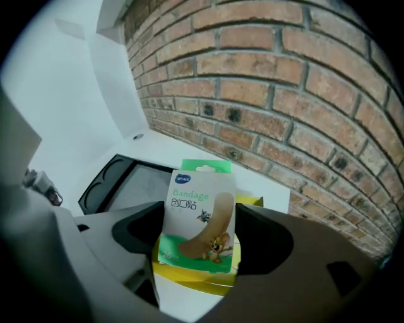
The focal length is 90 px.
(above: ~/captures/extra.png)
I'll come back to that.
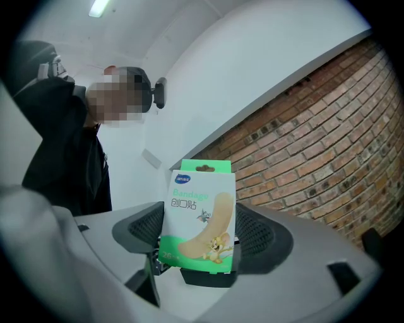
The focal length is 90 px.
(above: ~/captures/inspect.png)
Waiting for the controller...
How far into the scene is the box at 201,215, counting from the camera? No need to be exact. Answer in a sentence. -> The box at 201,215 sits 8 cm from the camera.
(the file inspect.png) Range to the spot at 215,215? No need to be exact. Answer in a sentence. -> The z-distance from the camera to the spot at 215,215 is 8 cm.
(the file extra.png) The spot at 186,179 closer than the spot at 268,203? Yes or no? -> Yes.
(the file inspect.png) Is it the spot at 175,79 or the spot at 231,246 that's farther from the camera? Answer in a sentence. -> Between the spot at 175,79 and the spot at 231,246, the one lying at greater depth is the spot at 175,79.
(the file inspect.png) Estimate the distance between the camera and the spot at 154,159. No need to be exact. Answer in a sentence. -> The camera sees the spot at 154,159 at a depth of 90 cm.
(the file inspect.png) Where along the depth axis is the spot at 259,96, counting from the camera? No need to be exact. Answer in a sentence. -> From where the picture was taken, the spot at 259,96 is about 38 cm away.
